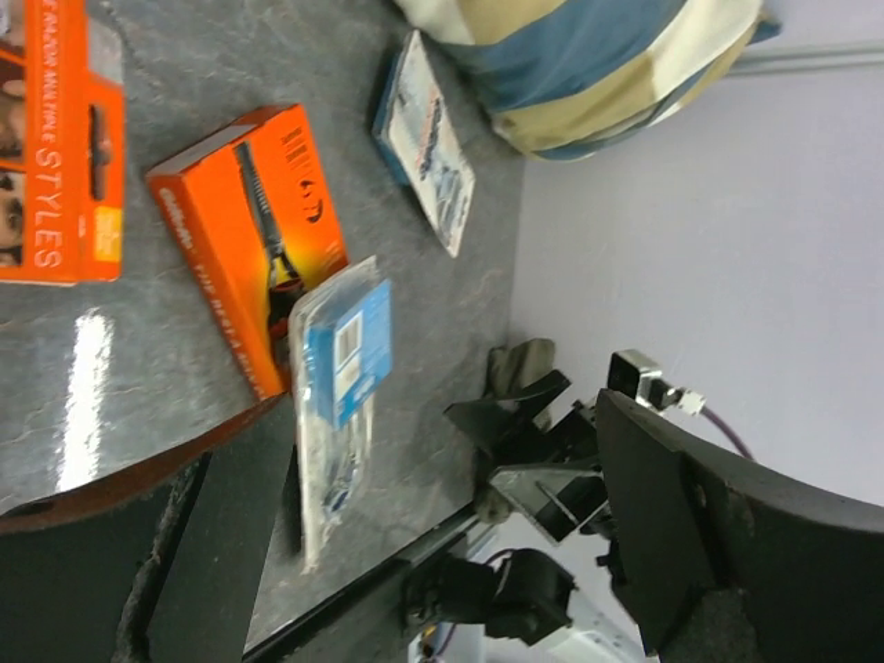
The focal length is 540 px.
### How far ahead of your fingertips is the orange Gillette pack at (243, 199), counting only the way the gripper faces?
137 mm

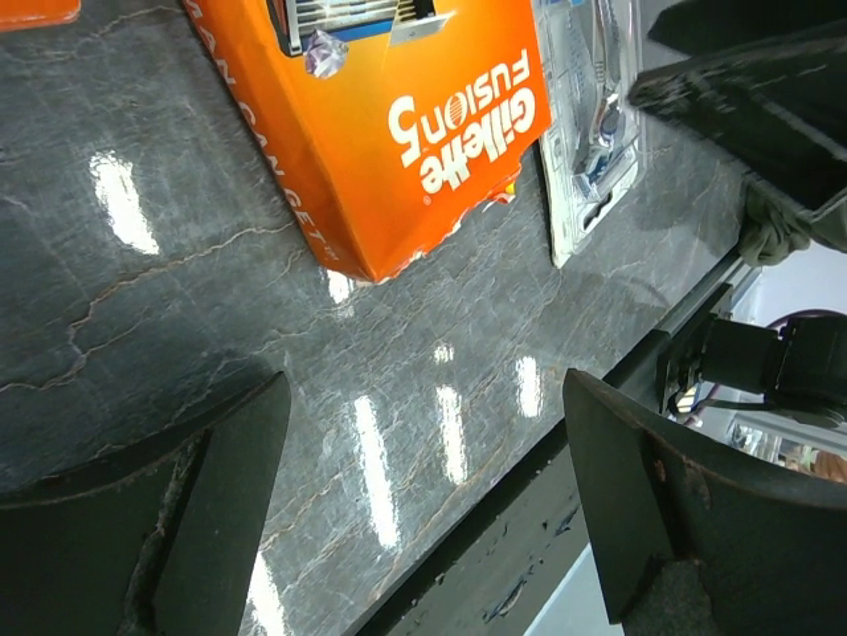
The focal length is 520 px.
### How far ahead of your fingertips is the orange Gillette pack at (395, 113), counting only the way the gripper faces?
48 mm

